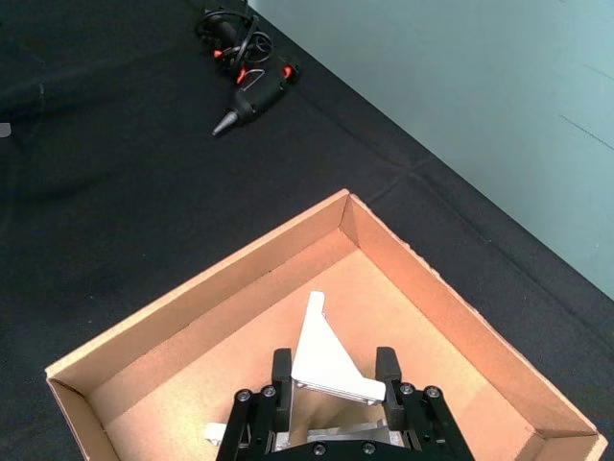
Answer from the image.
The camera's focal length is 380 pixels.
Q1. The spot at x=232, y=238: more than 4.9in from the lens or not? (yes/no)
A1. yes

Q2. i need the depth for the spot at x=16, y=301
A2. 23.1cm

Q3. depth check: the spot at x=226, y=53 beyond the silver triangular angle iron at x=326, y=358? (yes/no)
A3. yes

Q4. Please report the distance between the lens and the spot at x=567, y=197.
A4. 55.0cm

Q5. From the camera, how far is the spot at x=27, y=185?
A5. 27.7cm

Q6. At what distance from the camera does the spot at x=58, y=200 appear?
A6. 27.4cm

